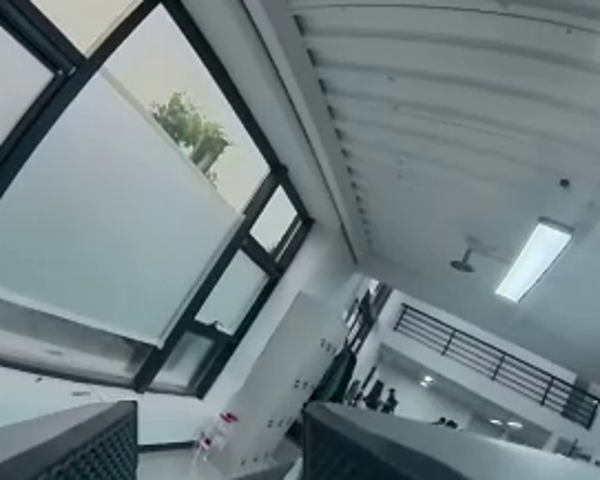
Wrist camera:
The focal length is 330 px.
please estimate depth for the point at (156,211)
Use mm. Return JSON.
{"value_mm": 1928}
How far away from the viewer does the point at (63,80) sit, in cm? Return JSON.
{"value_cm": 113.8}
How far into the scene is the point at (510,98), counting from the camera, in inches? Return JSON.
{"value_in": 60.4}
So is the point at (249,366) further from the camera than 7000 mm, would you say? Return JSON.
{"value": false}
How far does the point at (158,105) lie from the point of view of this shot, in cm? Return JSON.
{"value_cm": 169.1}
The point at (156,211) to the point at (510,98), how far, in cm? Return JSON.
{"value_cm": 205.7}
